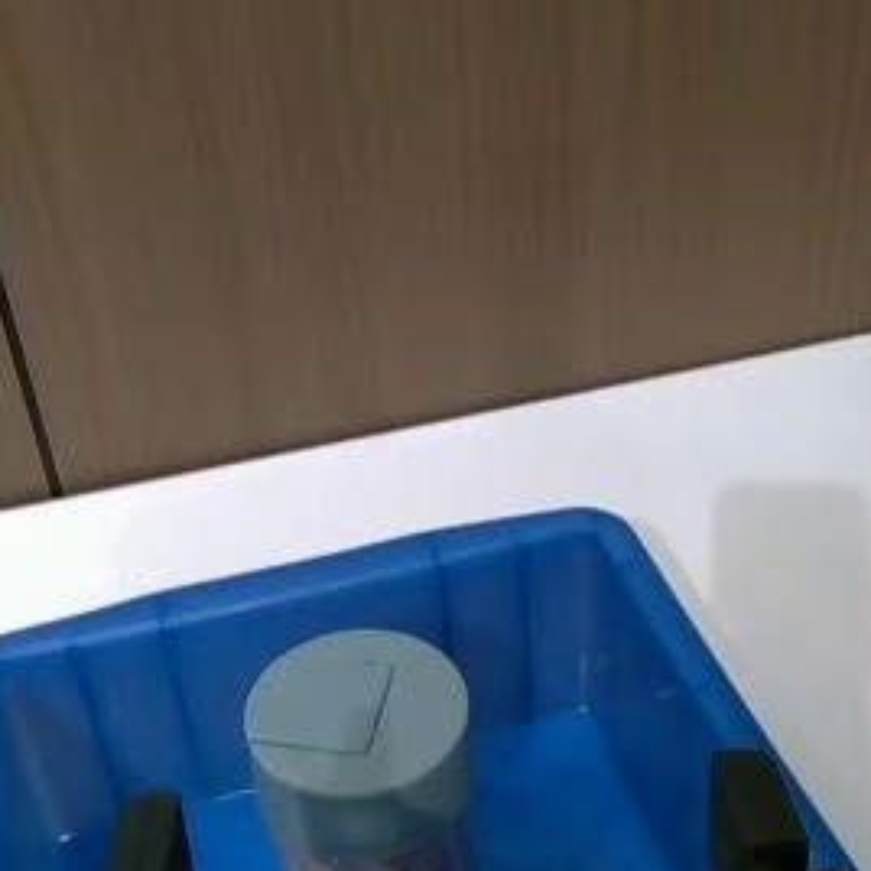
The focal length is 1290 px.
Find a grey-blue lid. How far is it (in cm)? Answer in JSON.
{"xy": [359, 719], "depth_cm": 26.6}
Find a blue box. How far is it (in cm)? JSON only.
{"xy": [602, 706], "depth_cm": 35.8}
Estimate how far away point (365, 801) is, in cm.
25.1
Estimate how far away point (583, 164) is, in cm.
47.6
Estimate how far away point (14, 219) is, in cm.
43.0
